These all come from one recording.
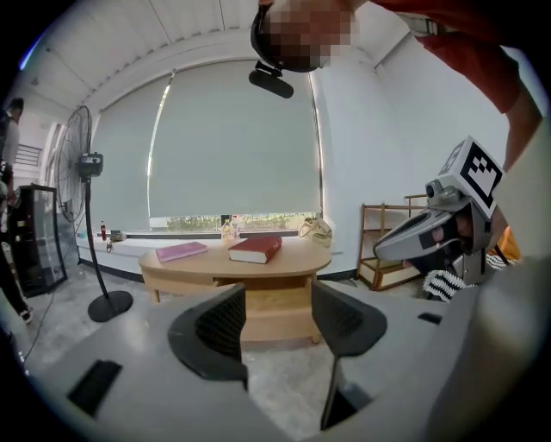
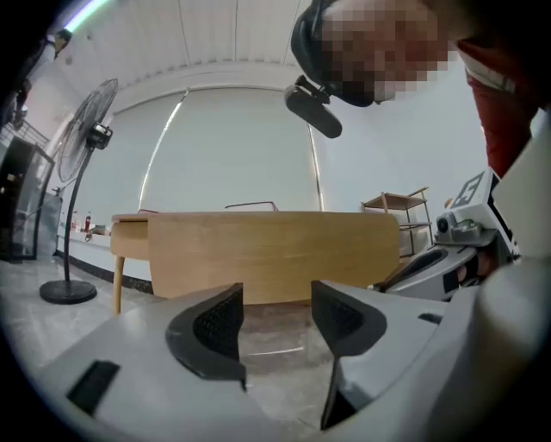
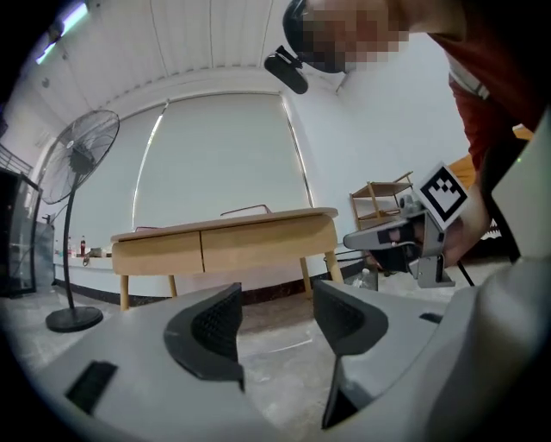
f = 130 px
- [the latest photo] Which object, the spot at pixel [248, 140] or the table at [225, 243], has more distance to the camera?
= spot at pixel [248, 140]
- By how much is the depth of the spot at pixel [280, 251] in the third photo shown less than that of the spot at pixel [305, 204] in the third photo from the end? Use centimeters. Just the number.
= 85.8
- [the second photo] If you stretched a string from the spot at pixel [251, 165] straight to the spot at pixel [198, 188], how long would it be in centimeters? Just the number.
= 53.2
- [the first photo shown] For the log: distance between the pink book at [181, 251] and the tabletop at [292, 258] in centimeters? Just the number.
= 52.4
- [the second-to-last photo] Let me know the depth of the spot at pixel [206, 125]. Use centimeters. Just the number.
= 116.3
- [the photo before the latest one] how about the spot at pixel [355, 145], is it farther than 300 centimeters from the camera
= No
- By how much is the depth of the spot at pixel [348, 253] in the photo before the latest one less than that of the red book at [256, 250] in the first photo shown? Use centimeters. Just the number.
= 37.2
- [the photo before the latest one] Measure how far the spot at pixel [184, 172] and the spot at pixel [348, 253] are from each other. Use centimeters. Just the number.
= 141.8
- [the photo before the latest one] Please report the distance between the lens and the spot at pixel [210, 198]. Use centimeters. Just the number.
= 104.5
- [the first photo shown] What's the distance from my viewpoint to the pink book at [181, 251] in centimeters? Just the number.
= 52.4
